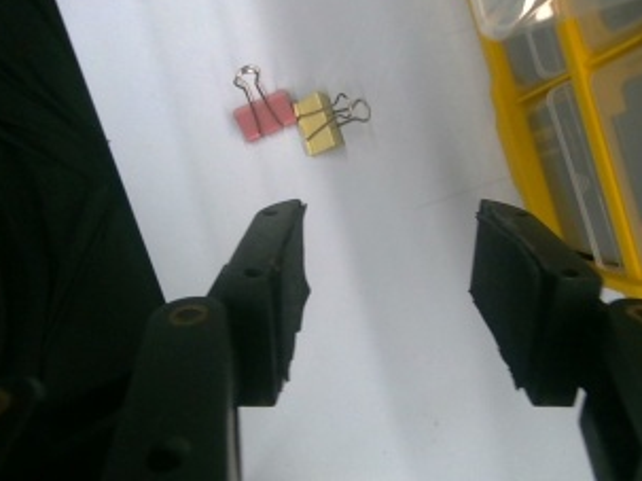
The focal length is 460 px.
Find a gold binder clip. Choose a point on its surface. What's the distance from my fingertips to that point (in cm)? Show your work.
Where the fingertips would meet: pixel (389, 262), depth ≈ 11.2 cm
Gold binder clip: pixel (318, 113), depth ≈ 33.7 cm
Forward = object depth - fingertip depth = 33.7 - 11.2 = 22.5 cm
Right of the fingertips ≈ -3.3 cm
Down from the fingertips ≈ -9.2 cm
Distance = sqrt(forward^2 + right^2 + down^2) = sqrt(22.5^2 + (-3.3)^2 + (-9.2)^2) = 24.5 cm
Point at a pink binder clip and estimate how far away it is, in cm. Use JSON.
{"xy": [268, 115], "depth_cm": 34.1}
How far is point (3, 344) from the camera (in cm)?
39.7
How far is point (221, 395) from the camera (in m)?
0.058
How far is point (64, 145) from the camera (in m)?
0.421
